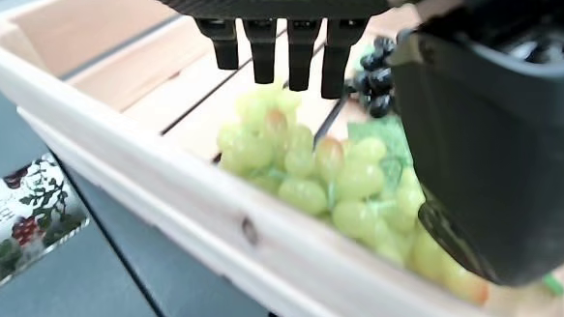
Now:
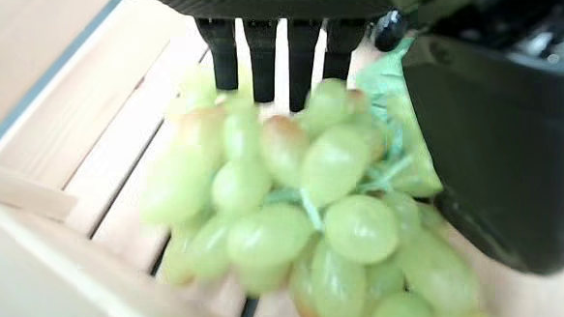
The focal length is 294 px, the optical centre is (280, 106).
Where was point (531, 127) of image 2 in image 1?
on the gripper
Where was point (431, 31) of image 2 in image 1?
on the gripper
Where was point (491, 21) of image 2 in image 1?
on the gripper
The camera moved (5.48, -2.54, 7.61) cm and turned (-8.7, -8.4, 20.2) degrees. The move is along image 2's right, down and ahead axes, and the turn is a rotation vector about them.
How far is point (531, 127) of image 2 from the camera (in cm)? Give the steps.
Same point in image 1: it moves with the camera, so can't triangulate
Estimated depth ~ 5.3 cm
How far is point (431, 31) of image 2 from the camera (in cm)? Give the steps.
Same point in image 1: it moves with the camera, so can't triangulate
Estimated depth ~ 6.0 cm
